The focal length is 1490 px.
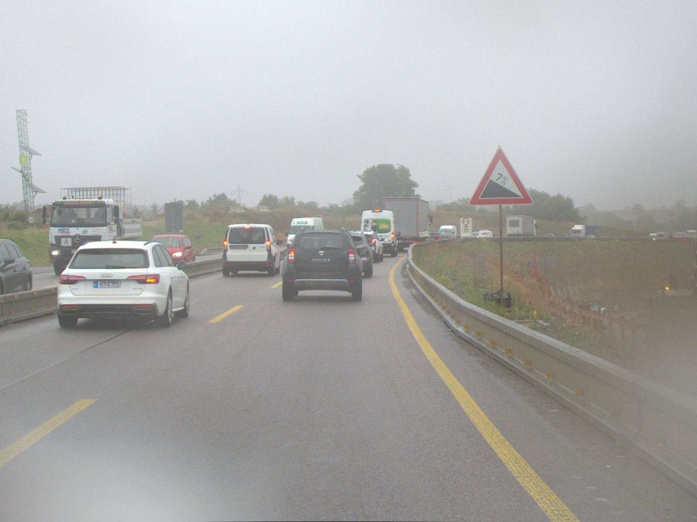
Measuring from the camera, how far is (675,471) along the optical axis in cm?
932

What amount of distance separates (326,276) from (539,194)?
7.16 metres

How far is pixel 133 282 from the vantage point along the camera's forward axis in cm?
2268

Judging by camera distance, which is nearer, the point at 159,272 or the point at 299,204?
the point at 159,272

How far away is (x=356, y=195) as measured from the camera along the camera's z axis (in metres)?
27.1

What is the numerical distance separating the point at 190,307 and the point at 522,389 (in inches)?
367

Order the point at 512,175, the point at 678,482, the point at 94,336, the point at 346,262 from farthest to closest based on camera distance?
1. the point at 346,262
2. the point at 512,175
3. the point at 94,336
4. the point at 678,482

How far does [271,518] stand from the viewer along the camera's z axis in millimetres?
8070

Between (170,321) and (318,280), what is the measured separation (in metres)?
10.1

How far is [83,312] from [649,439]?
45.1ft

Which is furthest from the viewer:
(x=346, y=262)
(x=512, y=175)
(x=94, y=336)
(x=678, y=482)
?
(x=346, y=262)

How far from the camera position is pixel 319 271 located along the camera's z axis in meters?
32.8

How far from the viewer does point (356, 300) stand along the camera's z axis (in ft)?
107

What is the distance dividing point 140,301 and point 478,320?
511cm

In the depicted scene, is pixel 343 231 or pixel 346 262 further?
pixel 346 262

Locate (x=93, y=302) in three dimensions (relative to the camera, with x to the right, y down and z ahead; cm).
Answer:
(-386, 62, 2260)

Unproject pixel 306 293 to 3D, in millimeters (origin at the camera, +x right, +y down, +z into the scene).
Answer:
(-939, 731, 33228)

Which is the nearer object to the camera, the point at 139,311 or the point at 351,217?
the point at 139,311

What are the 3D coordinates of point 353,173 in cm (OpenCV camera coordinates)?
(9, -157, 2703)

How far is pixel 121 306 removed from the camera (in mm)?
22651

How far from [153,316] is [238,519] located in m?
14.9

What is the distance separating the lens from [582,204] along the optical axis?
1055 inches

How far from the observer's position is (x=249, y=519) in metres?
7.99
